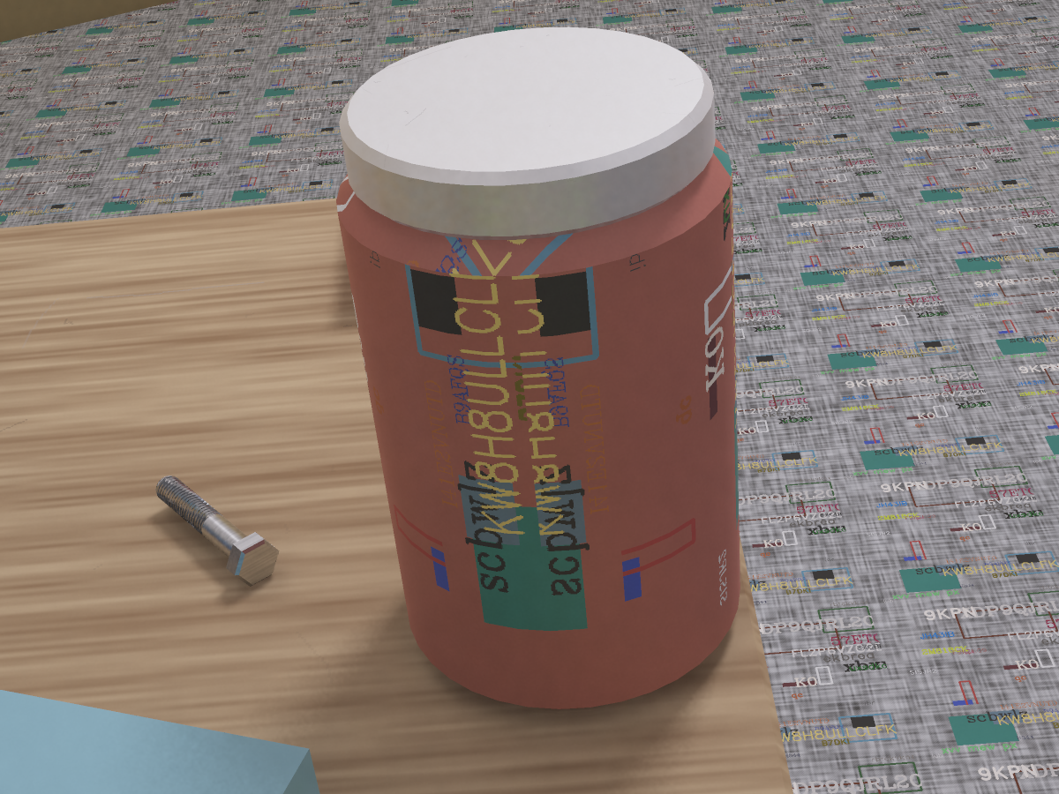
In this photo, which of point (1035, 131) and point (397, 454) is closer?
point (397, 454)

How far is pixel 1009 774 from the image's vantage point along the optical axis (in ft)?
4.955

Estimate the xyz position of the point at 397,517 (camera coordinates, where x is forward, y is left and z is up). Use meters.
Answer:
(0.372, 0.031, -0.029)

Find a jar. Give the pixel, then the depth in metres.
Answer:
(551, 356), 0.318 metres

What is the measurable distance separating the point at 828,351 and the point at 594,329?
1.884 metres

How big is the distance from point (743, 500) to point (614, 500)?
1.581 metres

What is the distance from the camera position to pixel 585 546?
0.346 meters

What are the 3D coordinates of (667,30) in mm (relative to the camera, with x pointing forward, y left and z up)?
(3209, -282, 749)

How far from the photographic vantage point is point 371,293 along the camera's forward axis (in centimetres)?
33.0

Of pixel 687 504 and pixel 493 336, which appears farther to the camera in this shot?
pixel 687 504

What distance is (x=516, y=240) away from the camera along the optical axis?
309 mm

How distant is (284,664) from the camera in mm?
403

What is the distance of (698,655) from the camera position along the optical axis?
0.379m

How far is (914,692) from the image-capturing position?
1610 millimetres

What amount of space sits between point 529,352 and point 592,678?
3.60 inches

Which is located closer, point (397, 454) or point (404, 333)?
point (404, 333)

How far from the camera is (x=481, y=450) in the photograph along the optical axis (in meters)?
0.334

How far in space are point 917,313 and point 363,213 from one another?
197.9 centimetres
